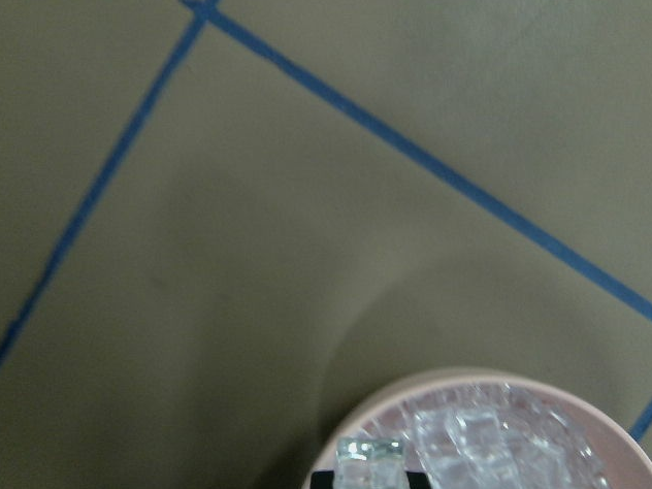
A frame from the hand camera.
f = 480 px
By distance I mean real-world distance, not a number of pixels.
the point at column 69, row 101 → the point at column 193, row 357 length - 20 centimeters.
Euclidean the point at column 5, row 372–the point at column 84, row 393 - 6 centimeters.
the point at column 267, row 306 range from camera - 34 centimeters.
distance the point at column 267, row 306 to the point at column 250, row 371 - 5 centimeters.
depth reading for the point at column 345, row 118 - 32 centimeters.
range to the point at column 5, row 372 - 35 centimeters.
